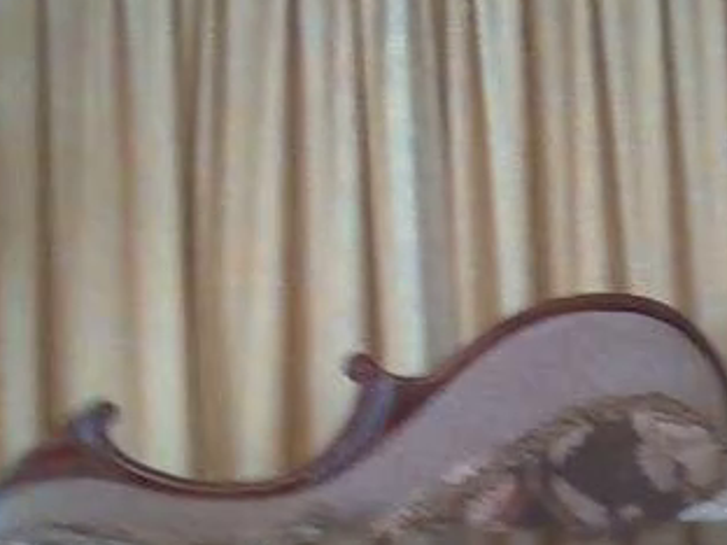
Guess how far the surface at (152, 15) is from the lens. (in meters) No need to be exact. 2.56 meters
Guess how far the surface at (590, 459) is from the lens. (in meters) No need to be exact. 1.61 meters
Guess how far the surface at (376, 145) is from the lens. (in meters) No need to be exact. 2.49 meters
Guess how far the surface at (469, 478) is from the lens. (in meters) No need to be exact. 1.65 meters
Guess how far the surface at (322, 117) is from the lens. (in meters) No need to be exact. 2.52 meters
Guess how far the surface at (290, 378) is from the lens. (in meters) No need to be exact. 2.45 meters
